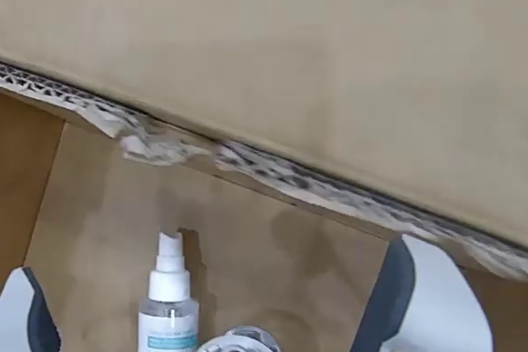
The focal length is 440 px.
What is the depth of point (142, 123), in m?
0.143
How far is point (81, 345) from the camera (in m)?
0.323
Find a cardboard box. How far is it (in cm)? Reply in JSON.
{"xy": [297, 16], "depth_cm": 12.1}
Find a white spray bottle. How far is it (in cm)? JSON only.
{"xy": [169, 313], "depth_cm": 27.0}
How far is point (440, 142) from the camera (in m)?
0.120
